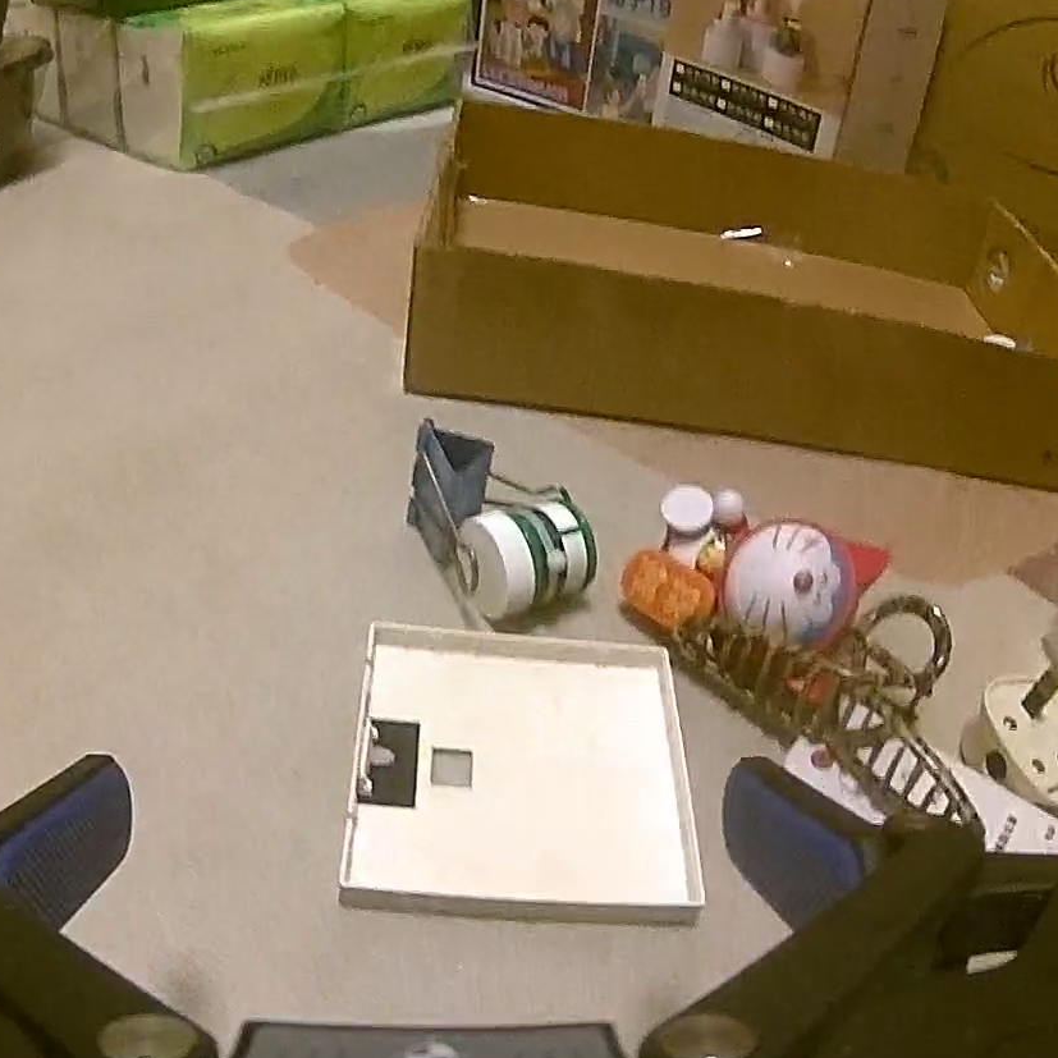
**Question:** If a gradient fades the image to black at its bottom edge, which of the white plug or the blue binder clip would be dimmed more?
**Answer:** the white plug

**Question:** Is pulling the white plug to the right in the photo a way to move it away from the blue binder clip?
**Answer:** yes

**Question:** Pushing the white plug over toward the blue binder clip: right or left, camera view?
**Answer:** left

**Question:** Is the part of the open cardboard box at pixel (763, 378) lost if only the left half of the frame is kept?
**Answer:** yes

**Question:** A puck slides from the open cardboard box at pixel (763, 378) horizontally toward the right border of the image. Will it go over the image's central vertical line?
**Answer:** no

